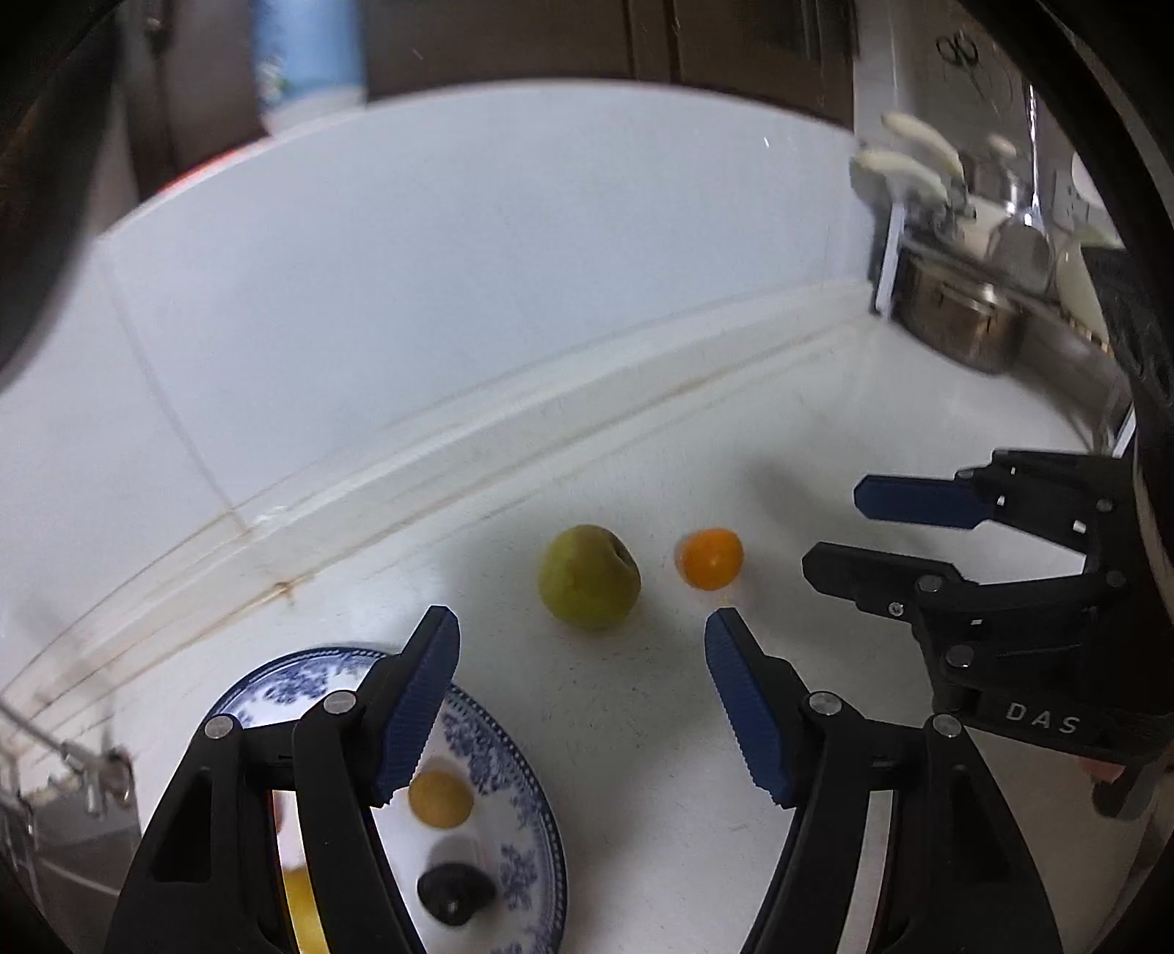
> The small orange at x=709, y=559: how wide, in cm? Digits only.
3.7
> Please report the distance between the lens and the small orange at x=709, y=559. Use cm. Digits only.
21.7
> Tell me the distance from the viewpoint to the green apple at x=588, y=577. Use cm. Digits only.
19.5
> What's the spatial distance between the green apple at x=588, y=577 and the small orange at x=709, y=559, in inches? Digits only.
2.5
